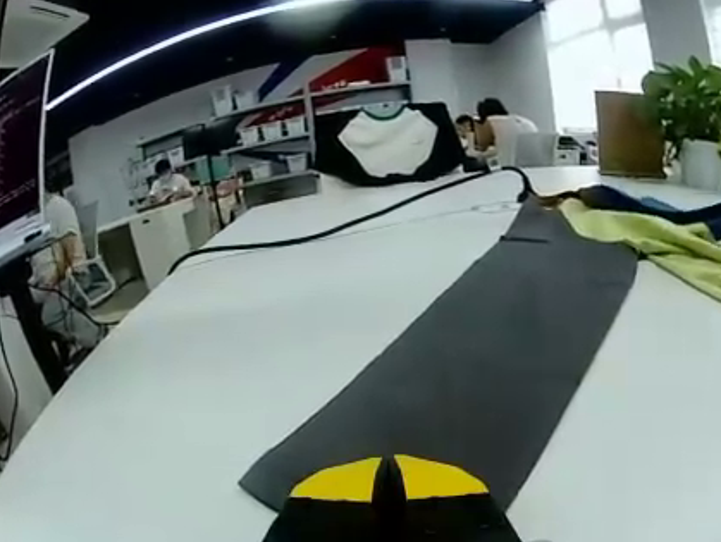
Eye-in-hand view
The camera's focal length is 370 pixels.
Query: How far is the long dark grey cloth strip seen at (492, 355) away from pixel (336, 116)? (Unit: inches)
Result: The distance is about 43.5 in.
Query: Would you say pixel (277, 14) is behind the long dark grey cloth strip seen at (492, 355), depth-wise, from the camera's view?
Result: yes
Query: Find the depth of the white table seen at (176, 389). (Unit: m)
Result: 0.186 m or so.
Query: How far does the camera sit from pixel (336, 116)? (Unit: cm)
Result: 111.5 cm from the camera.
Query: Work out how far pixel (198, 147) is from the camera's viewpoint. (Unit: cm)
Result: That's 335.5 cm.
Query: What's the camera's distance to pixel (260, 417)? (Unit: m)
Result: About 0.155 m from the camera.
